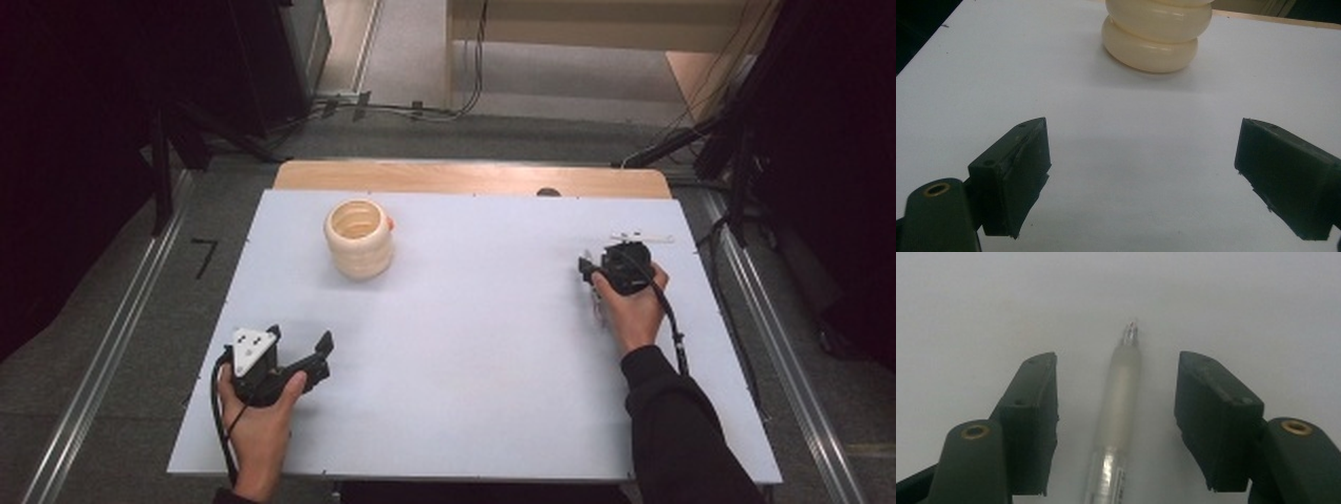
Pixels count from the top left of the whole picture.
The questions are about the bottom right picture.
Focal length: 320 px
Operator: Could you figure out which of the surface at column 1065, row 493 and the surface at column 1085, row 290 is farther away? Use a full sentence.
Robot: Out of the surface at column 1065, row 493 and the surface at column 1085, row 290, the one further from the camera is the surface at column 1085, row 290.
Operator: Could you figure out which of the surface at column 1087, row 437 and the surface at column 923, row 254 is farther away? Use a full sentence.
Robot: Out of the surface at column 1087, row 437 and the surface at column 923, row 254, the one further from the camera is the surface at column 923, row 254.
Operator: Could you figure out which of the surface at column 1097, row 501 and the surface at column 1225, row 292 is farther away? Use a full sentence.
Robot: Out of the surface at column 1097, row 501 and the surface at column 1225, row 292, the one further from the camera is the surface at column 1225, row 292.
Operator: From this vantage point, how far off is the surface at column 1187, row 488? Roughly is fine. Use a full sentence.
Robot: The camera's distance to the surface at column 1187, row 488 comes out to 11 cm.
